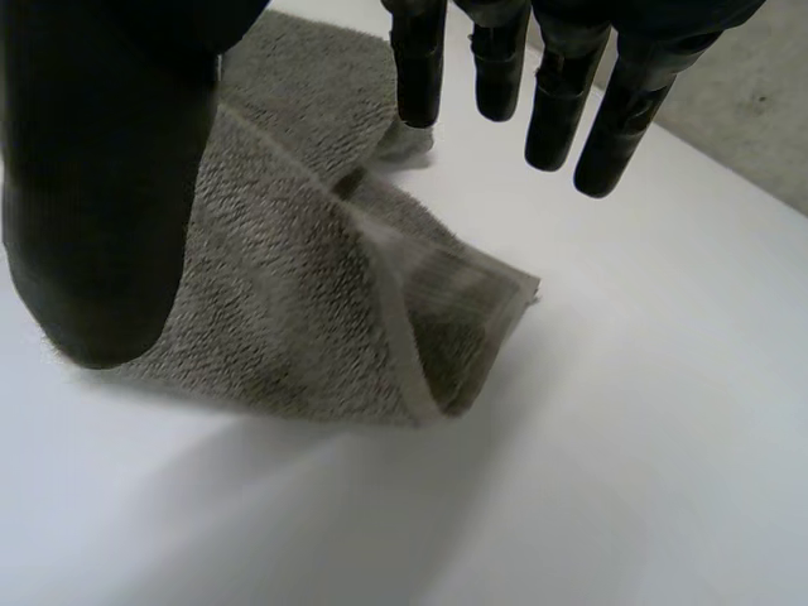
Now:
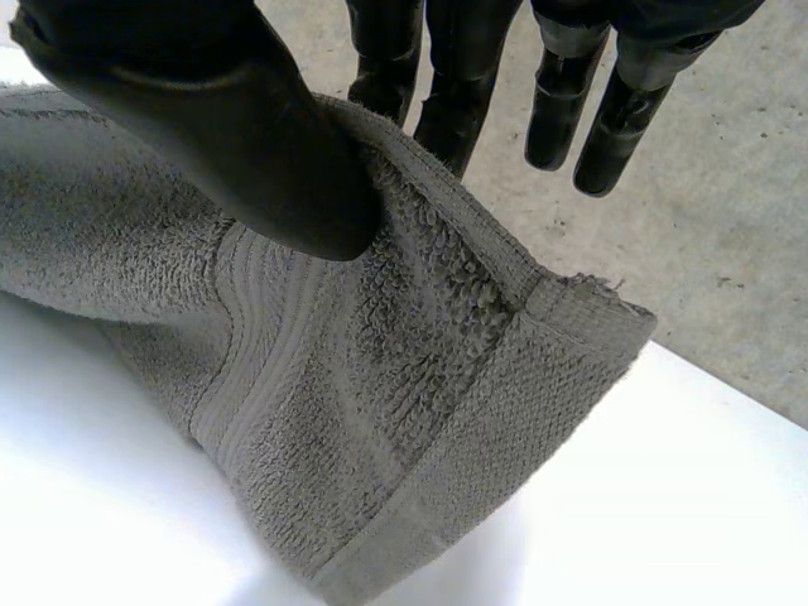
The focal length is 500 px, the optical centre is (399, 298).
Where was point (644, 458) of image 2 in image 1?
out of view
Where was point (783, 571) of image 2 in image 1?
out of view
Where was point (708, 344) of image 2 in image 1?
out of view
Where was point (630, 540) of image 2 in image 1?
out of view
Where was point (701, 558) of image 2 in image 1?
out of view
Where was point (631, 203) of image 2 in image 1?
out of view
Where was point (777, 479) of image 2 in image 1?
out of view
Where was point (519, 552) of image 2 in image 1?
[737, 469]
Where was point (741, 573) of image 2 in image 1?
out of view
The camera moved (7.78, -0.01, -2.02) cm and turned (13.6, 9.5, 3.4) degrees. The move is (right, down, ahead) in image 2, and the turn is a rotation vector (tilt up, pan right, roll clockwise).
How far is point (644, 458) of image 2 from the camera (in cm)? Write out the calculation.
In image 1: out of view, so can't triangulate
Depth ≈ 40.7 cm
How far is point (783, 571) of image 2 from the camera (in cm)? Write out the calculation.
In image 1: out of view, so can't triangulate
Depth ≈ 35.5 cm
